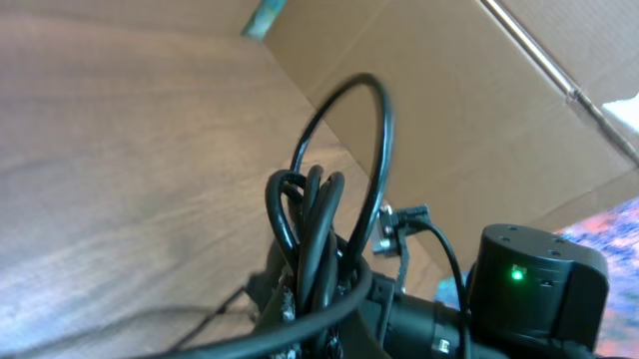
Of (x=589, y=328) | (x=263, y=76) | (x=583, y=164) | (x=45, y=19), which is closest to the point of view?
(x=589, y=328)

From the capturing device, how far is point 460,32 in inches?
25.41

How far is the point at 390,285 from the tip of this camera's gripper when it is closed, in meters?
0.142

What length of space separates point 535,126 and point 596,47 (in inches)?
6.03

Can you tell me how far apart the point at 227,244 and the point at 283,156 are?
9.97 inches

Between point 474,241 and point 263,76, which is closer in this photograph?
point 474,241

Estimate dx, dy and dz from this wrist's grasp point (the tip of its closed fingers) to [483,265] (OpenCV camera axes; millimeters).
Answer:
(110, 23, 120)

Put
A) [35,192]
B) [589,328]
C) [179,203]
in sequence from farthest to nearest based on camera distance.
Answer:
[179,203], [35,192], [589,328]

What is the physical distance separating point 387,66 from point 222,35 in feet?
1.344

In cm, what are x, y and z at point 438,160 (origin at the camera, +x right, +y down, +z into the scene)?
(27.1, -4.6, 74.4)

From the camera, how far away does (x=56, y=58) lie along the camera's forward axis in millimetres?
474

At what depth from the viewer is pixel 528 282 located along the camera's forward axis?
19.4cm

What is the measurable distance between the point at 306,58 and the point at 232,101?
28.0cm

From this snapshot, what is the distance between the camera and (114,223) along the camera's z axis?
396mm

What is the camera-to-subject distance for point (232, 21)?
79.4 centimetres

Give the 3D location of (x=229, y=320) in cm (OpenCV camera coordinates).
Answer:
(-11.8, 18.2, 41.7)

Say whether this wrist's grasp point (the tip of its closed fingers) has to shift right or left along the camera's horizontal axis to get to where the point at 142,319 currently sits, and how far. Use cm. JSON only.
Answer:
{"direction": "left", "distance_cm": 19.8}

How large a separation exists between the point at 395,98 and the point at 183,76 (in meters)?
0.460

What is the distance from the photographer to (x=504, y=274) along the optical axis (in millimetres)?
201

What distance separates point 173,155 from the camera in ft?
1.663

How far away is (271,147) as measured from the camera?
67.0cm

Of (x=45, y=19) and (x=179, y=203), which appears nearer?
(x=179, y=203)

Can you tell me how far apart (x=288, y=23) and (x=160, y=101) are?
17.82 inches

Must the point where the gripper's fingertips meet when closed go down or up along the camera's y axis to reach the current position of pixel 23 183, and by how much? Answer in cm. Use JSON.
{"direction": "up", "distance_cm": 2.9}

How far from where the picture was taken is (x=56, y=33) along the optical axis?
1.633 ft

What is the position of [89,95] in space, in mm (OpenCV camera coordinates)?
(-341, -125, 474)
